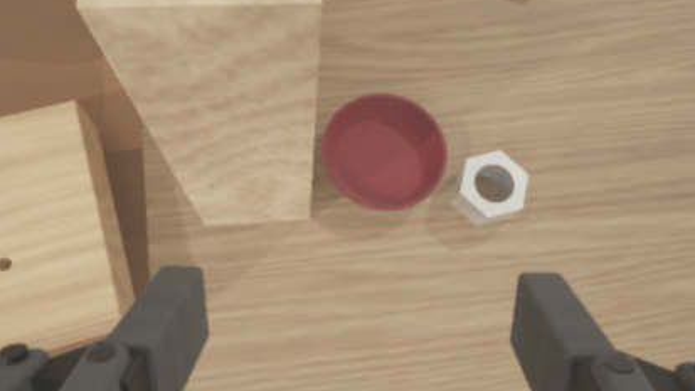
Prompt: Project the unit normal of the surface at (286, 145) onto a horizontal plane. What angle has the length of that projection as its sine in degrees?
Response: 90°.

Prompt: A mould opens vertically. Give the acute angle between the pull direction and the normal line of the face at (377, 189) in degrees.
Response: 0°.

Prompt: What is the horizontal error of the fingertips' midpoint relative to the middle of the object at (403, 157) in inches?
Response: 3.0 inches.

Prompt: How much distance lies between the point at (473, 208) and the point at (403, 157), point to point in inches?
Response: 1.5 inches.

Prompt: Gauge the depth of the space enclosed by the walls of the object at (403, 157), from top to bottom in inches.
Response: 0.3 inches.

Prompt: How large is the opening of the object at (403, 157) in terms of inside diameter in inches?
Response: 1.9 inches.

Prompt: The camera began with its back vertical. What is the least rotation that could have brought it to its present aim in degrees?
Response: 70°.

